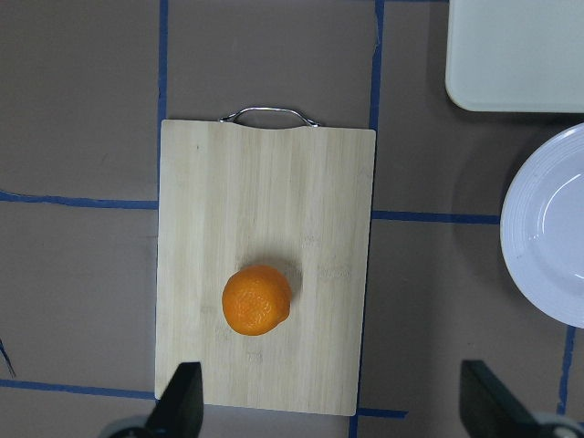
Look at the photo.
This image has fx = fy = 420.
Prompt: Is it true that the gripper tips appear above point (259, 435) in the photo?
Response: yes

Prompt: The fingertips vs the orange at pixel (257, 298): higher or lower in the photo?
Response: lower

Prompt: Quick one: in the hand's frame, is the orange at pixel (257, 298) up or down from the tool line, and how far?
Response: 49 millimetres down

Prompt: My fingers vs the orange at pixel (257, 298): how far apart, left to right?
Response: 51 millimetres to the left

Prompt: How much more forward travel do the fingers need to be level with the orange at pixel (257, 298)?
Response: around 255 millimetres

